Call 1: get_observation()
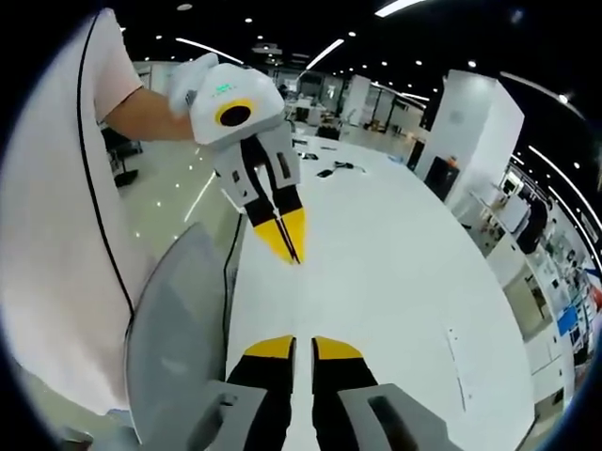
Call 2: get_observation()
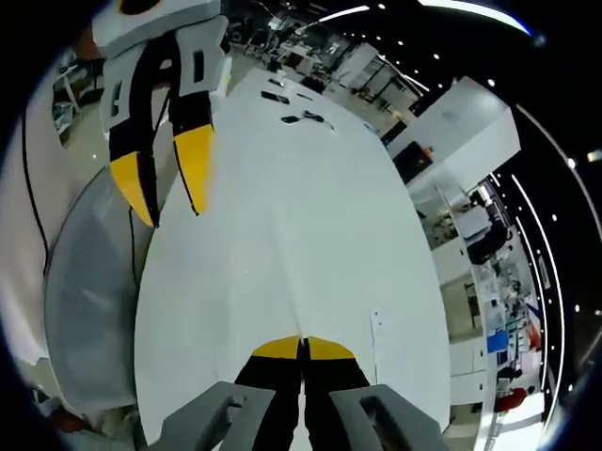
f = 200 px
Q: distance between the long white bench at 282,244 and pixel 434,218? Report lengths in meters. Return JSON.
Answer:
{"answer_m": 3.17}
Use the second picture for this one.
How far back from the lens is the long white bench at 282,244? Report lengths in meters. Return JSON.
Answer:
{"answer_m": 0.48}
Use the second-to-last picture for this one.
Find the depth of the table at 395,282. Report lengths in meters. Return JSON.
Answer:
{"answer_m": 0.53}
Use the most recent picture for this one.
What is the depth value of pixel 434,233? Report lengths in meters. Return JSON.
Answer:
{"answer_m": 2.33}
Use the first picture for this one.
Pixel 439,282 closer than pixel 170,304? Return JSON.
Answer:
{"answer": false}
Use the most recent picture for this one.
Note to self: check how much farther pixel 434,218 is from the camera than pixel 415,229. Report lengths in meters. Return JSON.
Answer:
{"answer_m": 1.77}
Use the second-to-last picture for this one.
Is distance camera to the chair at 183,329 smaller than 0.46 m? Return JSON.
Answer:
{"answer": true}
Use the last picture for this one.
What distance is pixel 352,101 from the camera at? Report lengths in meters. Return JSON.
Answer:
{"answer_m": 4.41}
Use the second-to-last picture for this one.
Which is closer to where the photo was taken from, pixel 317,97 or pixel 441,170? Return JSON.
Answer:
{"answer": "pixel 441,170"}
